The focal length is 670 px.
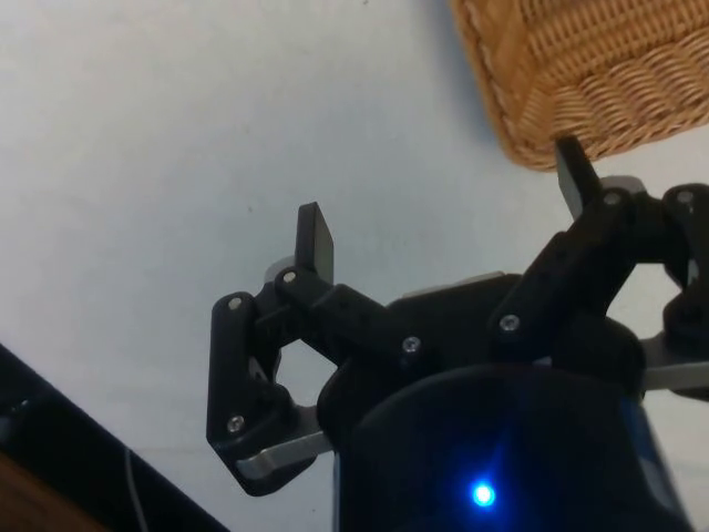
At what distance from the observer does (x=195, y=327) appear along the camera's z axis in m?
0.611

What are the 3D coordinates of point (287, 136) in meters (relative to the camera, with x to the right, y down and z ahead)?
(-0.049, -0.100, 0.478)

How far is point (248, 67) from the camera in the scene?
44.4cm

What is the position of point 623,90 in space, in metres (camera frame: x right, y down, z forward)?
(0.165, -0.116, 0.420)

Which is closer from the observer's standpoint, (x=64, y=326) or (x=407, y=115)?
(x=407, y=115)

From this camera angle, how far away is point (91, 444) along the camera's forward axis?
840mm

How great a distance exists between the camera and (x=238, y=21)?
0.424 meters

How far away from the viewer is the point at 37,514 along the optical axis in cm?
91.0

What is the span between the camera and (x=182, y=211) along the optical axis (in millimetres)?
523

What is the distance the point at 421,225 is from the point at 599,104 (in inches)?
6.30

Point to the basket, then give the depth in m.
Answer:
(576,65), 0.427 m

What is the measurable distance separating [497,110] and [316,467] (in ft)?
1.630

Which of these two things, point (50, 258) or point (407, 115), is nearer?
point (407, 115)

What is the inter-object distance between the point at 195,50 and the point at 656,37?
0.287 m

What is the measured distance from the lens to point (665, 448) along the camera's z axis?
719mm

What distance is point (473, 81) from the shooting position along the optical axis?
0.447 metres

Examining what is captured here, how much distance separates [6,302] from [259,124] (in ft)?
0.979

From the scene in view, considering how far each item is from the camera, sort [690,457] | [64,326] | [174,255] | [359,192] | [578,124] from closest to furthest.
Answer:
[578,124]
[359,192]
[174,255]
[64,326]
[690,457]
